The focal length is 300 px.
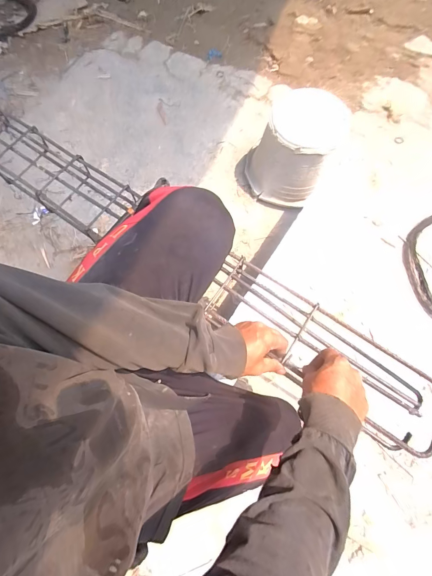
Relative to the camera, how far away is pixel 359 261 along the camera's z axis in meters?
0.899

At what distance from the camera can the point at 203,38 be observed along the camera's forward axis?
1.213m

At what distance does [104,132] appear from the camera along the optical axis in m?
1.018

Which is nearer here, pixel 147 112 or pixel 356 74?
pixel 147 112

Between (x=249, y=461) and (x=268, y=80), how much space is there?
127.2 cm

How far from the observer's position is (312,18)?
1.271 meters

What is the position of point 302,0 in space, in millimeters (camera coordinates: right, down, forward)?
(398, -1332, 1333)

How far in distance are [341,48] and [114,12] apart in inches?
39.85

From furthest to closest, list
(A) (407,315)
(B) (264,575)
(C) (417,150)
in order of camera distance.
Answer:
(C) (417,150) > (A) (407,315) > (B) (264,575)

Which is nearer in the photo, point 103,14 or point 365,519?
point 365,519

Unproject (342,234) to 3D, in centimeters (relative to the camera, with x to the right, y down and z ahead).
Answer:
(38.3, -16.4, 91.2)

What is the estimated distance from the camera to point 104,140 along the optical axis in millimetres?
1007

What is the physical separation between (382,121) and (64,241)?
46.36 inches

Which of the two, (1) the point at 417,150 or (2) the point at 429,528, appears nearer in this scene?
(2) the point at 429,528

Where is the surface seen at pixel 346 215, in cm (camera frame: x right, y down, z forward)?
(39.8, -22.3, 91.3)

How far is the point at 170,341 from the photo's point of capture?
15.44 inches

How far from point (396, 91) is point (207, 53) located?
75.7 centimetres

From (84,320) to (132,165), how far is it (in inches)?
32.24

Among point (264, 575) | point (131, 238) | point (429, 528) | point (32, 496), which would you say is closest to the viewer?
point (32, 496)

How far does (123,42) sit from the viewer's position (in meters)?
1.191

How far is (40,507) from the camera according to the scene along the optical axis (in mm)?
179

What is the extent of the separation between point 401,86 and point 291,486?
144.3 centimetres

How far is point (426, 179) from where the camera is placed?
3.264 feet
